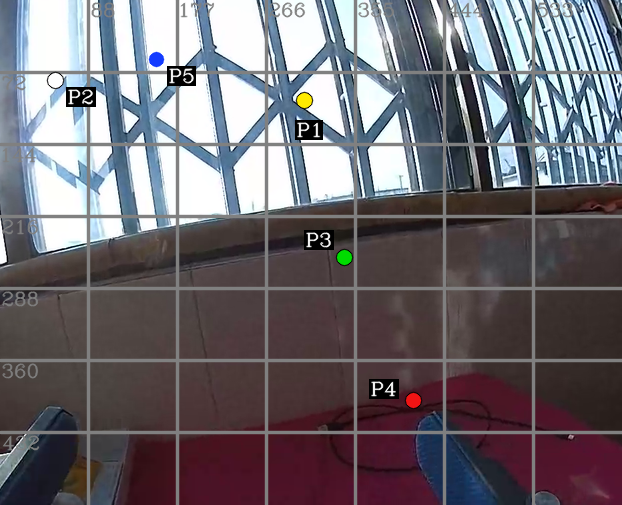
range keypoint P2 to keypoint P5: 0.212 m
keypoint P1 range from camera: 0.823 m
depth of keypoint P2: 0.654 m
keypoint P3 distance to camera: 0.608 m
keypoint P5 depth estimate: 0.738 m
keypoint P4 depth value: 0.592 m
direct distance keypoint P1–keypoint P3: 0.395 m
